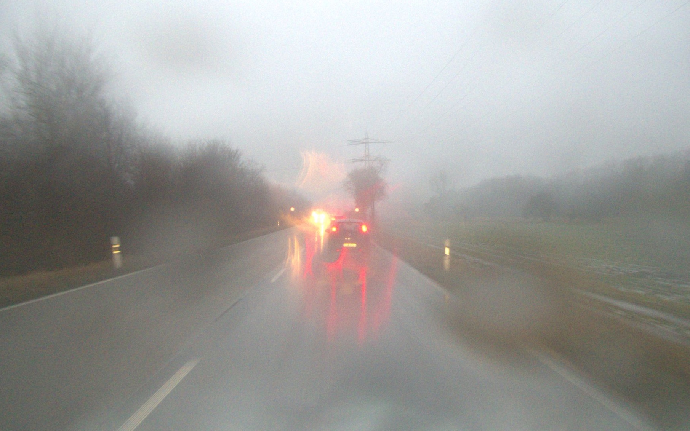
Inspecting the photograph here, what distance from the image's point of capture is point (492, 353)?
6.90 metres

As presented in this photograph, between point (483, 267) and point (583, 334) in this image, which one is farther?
point (483, 267)

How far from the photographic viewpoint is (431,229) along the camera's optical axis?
682 inches

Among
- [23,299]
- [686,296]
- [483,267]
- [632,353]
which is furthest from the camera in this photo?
[686,296]

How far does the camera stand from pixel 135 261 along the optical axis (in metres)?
17.5

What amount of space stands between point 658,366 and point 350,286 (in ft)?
54.8

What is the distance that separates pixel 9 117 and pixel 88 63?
3341 millimetres

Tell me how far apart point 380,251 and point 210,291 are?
10.6m

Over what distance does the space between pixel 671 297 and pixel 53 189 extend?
22285 mm

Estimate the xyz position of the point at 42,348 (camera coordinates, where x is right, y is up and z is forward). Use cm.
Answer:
(-350, -147, 717)

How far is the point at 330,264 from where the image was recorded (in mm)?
22450

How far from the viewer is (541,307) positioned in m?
10.4

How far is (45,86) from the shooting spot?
2065 cm

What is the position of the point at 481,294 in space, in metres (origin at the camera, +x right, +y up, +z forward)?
(2.73, -1.51, 12.28)

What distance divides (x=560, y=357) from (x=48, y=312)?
7616 millimetres

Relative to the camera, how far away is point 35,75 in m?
20.3

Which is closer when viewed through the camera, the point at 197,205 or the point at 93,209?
the point at 93,209

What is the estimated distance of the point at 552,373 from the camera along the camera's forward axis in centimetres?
609

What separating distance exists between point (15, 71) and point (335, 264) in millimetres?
12382

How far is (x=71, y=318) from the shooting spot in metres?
9.23

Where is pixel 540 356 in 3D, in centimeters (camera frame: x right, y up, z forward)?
(226, -156, 709)

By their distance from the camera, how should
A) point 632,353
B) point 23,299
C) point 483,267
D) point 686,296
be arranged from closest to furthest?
point 632,353
point 23,299
point 483,267
point 686,296

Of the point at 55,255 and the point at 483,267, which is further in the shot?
the point at 55,255
